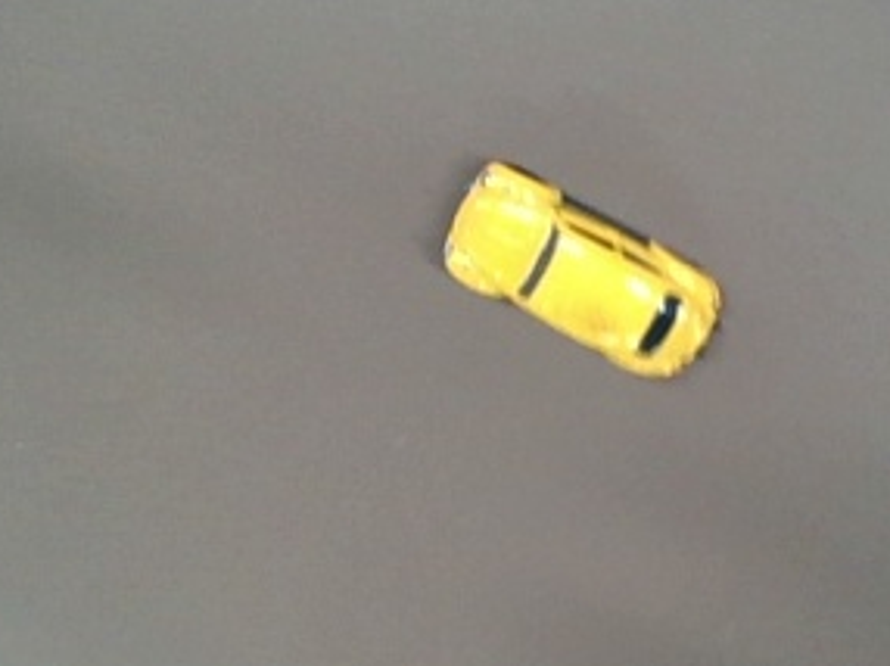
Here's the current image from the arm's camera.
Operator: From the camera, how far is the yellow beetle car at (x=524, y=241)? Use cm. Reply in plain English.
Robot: From where the picture was taken, the yellow beetle car at (x=524, y=241) is about 44.3 centimeters away.
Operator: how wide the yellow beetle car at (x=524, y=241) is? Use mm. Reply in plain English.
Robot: A gripper closing on the yellow beetle car at (x=524, y=241) needs an opening of about 45 millimeters.
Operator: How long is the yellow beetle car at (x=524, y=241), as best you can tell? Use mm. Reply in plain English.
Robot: The maximum extent of the yellow beetle car at (x=524, y=241) is roughly 105 millimeters.
